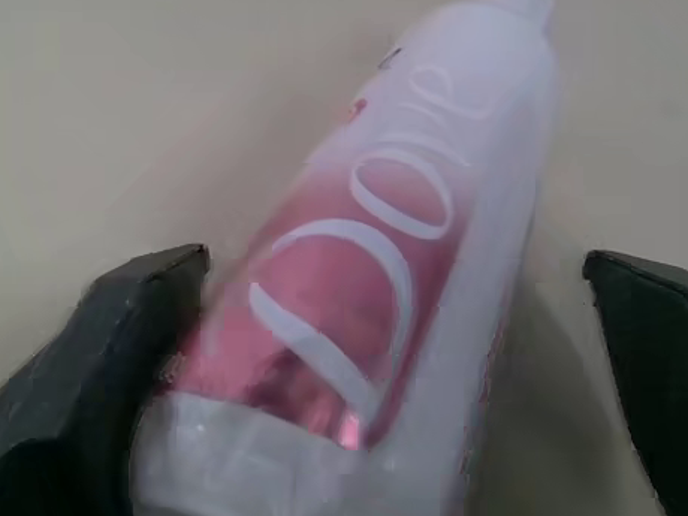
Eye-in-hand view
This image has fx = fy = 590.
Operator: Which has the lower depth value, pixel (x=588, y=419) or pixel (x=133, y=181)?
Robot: Pixel (x=588, y=419) is nearer.
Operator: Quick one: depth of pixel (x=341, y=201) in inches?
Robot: I'd say 3.2 inches.
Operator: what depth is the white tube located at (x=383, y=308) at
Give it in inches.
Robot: Maybe 2.8 inches.
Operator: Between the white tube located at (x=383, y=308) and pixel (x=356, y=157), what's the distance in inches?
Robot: 1.1 inches
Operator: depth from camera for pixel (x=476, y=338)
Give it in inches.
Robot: The depth is 3.1 inches.
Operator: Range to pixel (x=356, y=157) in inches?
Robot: Somewhere near 3.5 inches.
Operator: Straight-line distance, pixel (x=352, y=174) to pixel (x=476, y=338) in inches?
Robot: Estimated: 1.1 inches.
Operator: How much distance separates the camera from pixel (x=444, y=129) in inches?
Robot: About 3.8 inches from the camera.
